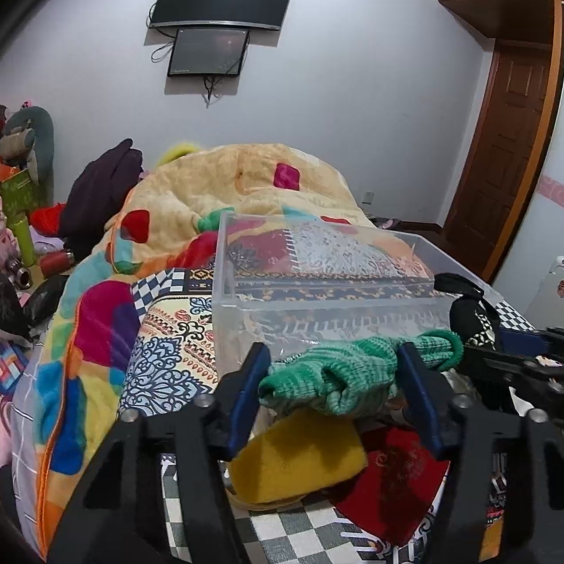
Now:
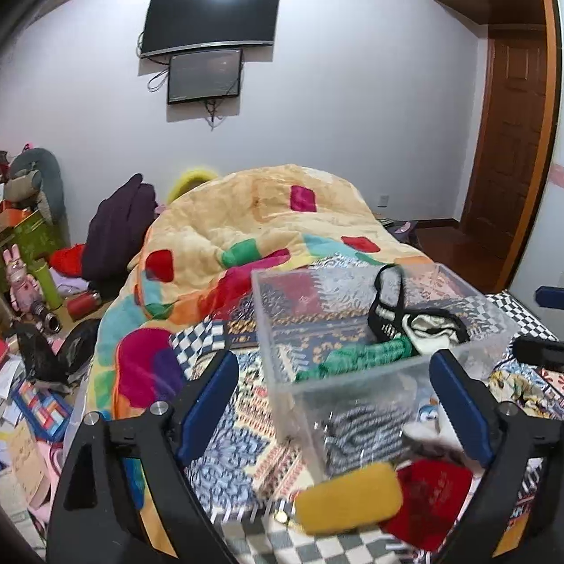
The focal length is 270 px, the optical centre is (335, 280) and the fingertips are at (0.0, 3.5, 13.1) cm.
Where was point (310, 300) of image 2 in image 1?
[280, 261]
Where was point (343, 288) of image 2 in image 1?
[316, 253]
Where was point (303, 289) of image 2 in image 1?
[274, 250]
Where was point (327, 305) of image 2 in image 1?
[298, 267]
